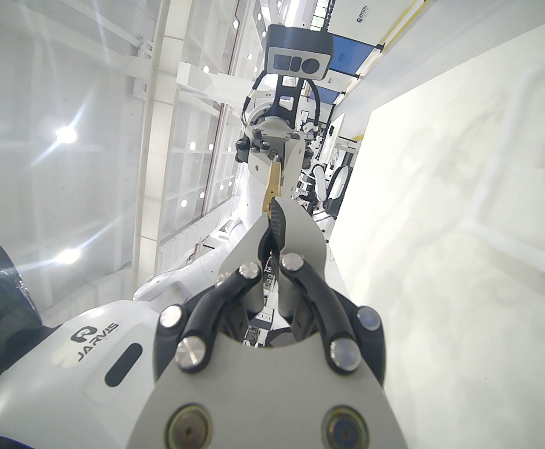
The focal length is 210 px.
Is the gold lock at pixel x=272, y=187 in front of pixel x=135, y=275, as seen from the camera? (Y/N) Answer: Y
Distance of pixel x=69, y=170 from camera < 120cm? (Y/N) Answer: N
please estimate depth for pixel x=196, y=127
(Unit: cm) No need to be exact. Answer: 449cm
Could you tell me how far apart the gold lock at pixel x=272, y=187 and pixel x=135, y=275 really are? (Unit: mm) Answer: 4836mm
